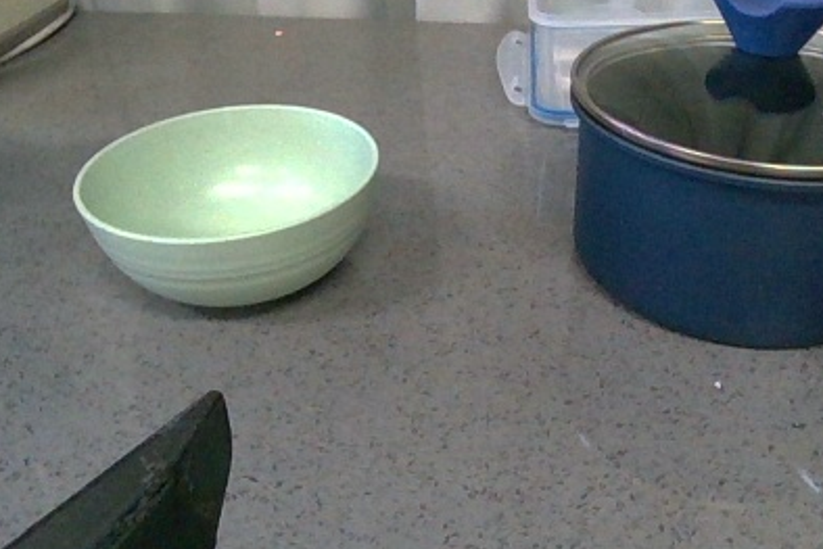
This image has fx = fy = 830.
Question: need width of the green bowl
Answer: 4.8 in

